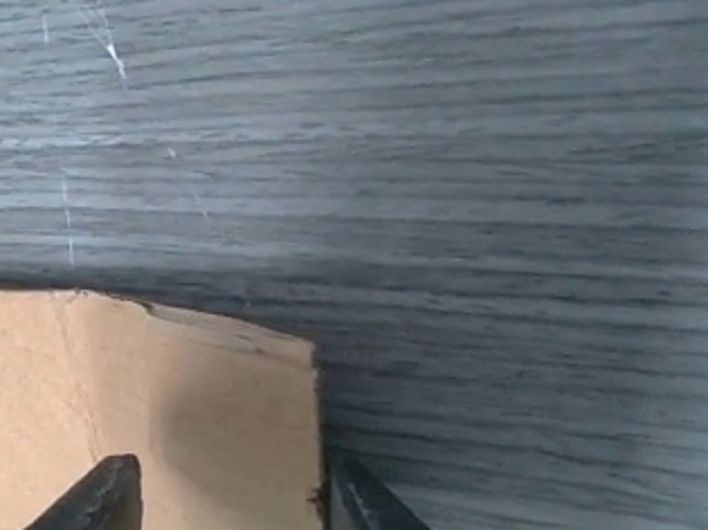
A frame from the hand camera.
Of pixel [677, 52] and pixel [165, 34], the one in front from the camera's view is pixel [677, 52].
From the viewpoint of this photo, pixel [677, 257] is 12 cm away.
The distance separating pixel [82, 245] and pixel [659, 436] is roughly 10 cm.
